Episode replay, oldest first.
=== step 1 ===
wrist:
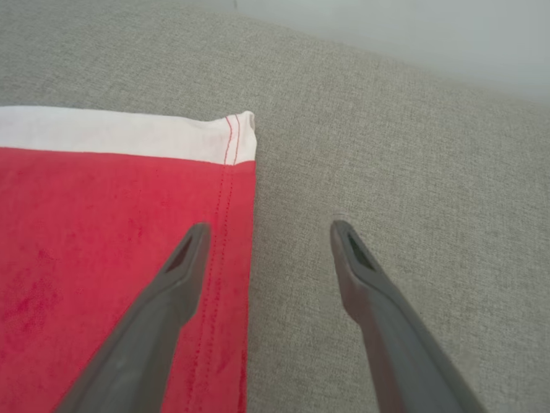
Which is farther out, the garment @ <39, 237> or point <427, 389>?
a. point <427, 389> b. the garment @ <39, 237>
b

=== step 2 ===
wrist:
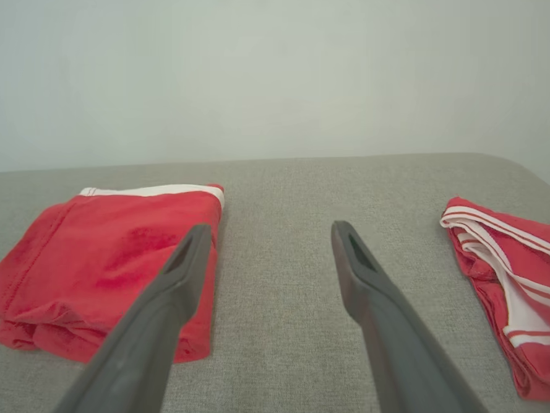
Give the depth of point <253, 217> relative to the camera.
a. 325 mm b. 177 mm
a

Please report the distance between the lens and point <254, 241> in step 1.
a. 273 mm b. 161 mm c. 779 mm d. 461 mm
b

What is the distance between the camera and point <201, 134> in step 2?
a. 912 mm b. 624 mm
b

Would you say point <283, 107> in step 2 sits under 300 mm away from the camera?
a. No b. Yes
a

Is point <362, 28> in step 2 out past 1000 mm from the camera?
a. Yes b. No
b

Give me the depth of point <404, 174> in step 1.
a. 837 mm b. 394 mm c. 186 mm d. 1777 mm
c

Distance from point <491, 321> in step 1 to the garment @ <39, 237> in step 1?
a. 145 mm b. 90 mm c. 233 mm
c

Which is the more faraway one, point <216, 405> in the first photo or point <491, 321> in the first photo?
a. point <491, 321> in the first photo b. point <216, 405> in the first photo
a

